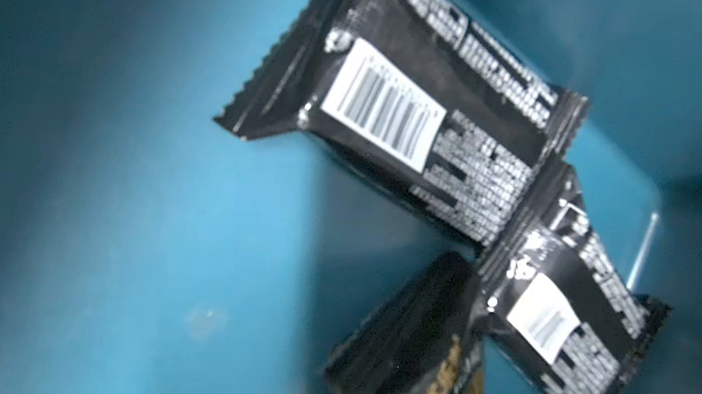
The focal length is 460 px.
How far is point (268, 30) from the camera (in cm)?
9.7
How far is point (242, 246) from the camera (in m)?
0.100
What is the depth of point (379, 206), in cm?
11.8
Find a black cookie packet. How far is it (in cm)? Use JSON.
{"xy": [383, 73], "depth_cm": 9.6}
